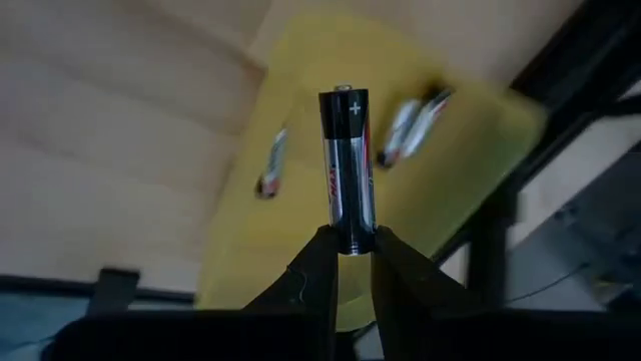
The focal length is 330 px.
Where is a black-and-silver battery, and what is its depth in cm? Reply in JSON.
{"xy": [347, 160], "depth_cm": 8.9}
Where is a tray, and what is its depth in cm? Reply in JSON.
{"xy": [290, 236], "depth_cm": 24.7}
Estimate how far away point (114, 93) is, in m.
0.158
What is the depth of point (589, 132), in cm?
23.4
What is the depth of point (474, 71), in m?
0.198
